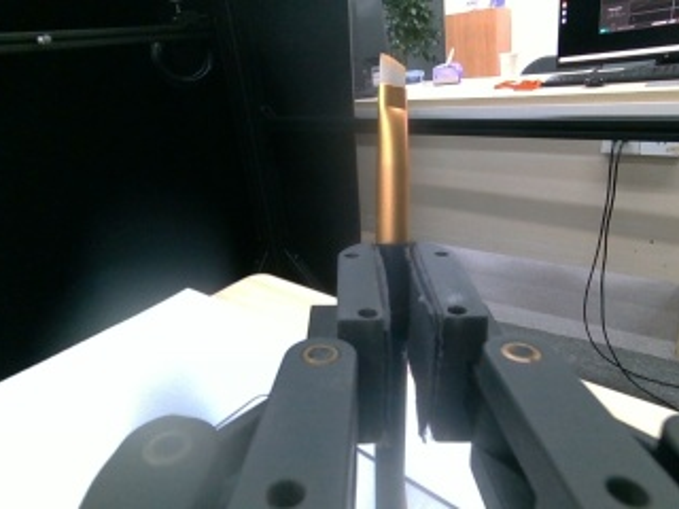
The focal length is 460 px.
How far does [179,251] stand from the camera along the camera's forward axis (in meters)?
1.497

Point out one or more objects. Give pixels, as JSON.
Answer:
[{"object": "slim brush", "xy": [391, 160]}]

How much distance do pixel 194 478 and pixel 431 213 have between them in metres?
1.597

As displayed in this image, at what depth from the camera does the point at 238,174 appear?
1619 mm

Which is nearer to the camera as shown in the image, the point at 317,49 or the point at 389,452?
the point at 389,452

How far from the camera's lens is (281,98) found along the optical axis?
1381 mm

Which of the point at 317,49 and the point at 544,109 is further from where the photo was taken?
the point at 317,49

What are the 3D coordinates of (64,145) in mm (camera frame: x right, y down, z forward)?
(-710, -283, 1204)

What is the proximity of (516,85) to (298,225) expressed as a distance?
0.814 metres

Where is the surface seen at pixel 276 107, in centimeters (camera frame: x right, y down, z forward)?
(-19.0, -45.0, 140.9)

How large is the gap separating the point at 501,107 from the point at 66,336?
135.7cm

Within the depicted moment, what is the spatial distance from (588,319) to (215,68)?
4.645 feet

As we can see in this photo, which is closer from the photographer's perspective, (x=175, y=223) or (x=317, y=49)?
(x=317, y=49)

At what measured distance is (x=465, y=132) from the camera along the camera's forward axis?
1018 millimetres

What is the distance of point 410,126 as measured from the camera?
1112 millimetres

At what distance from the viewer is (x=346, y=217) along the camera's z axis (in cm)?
137.7

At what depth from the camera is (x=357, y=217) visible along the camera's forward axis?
1.373 metres

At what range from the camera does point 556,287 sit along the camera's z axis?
59.11 inches
